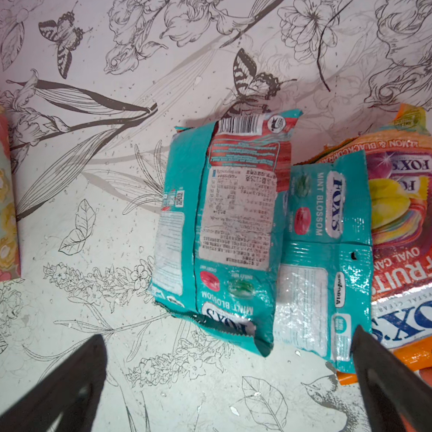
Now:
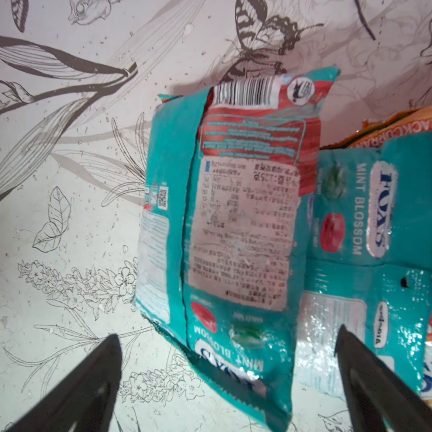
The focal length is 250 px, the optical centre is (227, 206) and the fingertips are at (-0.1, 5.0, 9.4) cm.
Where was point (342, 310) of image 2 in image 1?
[310, 276]
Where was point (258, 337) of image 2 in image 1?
[249, 291]
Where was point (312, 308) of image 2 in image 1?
[289, 276]
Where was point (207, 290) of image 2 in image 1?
[213, 259]
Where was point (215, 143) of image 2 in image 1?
[219, 157]
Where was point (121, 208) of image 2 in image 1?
[139, 215]
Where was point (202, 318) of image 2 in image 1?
[209, 282]
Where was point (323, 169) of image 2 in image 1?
[295, 177]
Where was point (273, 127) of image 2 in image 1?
[259, 147]
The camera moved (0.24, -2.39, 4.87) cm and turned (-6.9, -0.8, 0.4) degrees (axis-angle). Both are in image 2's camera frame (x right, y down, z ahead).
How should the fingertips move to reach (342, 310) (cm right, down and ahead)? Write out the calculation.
Same point in image 1: (310, 276)
Lens distortion: small
With the camera's turn undone = (310, 276) rotated by (6.9, 0.8, -0.4) degrees = (312, 244)
Shift in y = 244 − 310 = -66 px
Pixels from centre = 244 − 206 = 38 px
Depth = (focal length × move down − pixels from centre × move ahead) / shift = (250 × (-2.39) − 38 × 4.87) / (-66) = (-597.5 − 185.06) / (-66) = -782.56 / (-66) = 11.9 cm
Right of the camera ≈ 5.5 cm
Down from the camera ≈ 4.7 cm
From the fingertips = (right, down, depth) − fingertips = (5.5, 4.7, 11.9) − (-0.1, 5.0, 9.4) = (5.6, -0.3, 2.5) cm
Between the fingers? no
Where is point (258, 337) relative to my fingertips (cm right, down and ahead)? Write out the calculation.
Same point in image 1: (249, 291)
Lens distortion: small
With the camera's turn undone = (249, 291) rotated by (6.9, 0.8, -0.4) degrees = (252, 259)
Shift in y = 259 − 337 = -78 px
Pixels from centre = 259 − 206 = 53 px
Depth = (focal length × move down − pixels from centre × move ahead) / shift = (250 × (-2.39) − 53 × 4.87) / (-78) = (-597.5 − 258.11) / (-78) = -855.61 / (-78) = 11.0 cm
Right of the camera ≈ 1.3 cm
Down from the camera ≈ 5.4 cm
From the fingertips = (right, down, depth) − fingertips = (1.3, 5.4, 11.0) − (-0.1, 5.0, 9.4) = (1.4, 0.4, 1.6) cm
Between the fingers? maybe
